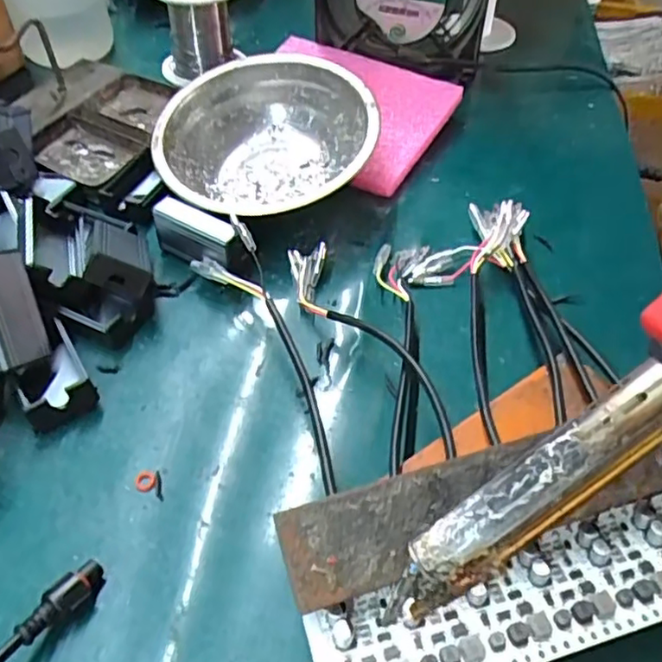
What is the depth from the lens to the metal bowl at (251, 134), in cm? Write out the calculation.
Opposite edges: (151, 136), (379, 136)
Real span across the line of sight ~ 13.9 cm
Apparent span = 379 - 151 = 228 px
Focal length ~ 630 px
Distance from the camera = focal length * real span / apparent span = 630 * 13.9 / 228 = 38.4 cm
